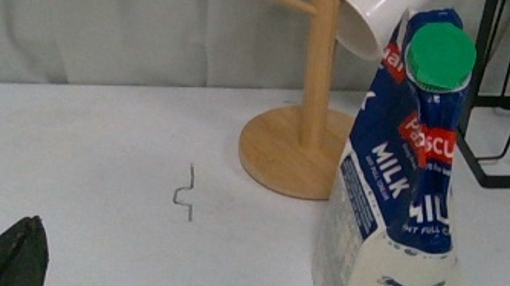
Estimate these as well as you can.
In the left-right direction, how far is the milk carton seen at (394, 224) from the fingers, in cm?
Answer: 7.5 cm to the right
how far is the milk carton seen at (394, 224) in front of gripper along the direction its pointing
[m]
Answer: approx. 0.157 m
